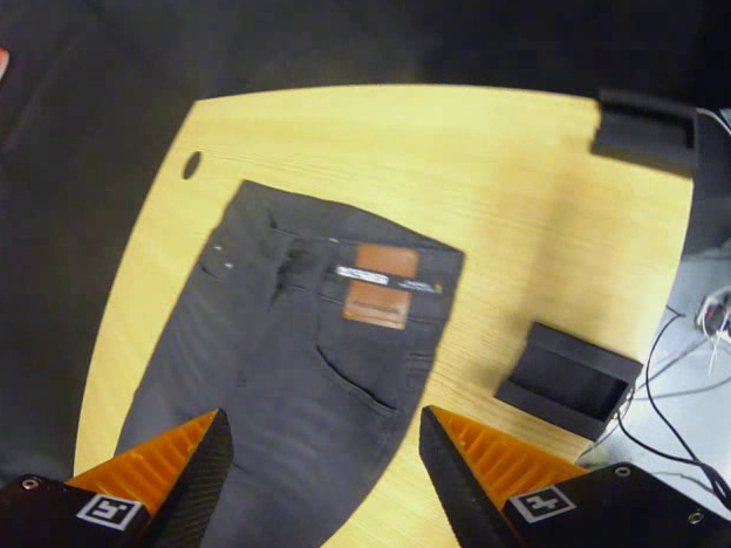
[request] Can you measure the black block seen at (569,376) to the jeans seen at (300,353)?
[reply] 200 mm
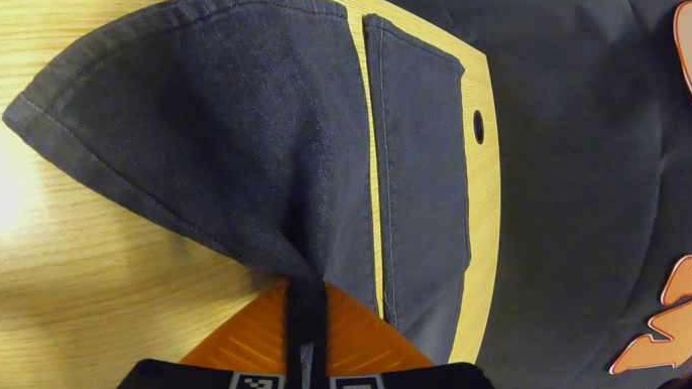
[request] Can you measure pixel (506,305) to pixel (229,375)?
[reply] 790 mm
